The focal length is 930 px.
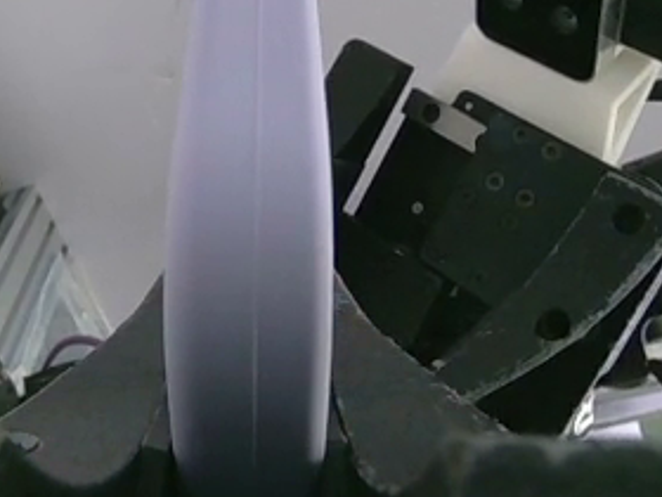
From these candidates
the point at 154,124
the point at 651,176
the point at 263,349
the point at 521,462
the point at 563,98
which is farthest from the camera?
the point at 154,124

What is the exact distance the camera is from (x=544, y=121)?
279 millimetres

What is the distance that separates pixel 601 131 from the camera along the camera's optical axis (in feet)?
0.89

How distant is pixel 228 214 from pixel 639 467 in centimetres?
4.3

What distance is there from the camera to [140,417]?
3.20 inches

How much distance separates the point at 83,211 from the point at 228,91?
0.84m

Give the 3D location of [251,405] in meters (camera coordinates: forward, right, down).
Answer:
(0.074, -0.006, 0.012)

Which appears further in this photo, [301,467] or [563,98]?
[563,98]

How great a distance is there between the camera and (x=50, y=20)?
0.78 m

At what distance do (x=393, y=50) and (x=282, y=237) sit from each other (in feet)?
2.46

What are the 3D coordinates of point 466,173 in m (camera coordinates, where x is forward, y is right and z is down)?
(0.275, 0.040, -0.022)

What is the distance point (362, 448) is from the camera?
7.4 centimetres

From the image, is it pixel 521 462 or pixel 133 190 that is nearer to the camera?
pixel 521 462

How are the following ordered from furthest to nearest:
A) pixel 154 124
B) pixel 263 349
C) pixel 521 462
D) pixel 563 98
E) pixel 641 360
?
1. pixel 154 124
2. pixel 641 360
3. pixel 563 98
4. pixel 263 349
5. pixel 521 462

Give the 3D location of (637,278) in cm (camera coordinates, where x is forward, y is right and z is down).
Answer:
(23.7, 7.5, 0.7)

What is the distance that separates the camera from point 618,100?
0.27m

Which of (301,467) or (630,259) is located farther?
(630,259)

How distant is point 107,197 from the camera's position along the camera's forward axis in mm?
881

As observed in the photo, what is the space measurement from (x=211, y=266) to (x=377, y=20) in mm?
743

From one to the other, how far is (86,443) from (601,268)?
0.19 m

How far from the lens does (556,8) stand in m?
0.26

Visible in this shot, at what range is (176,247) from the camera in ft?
0.24
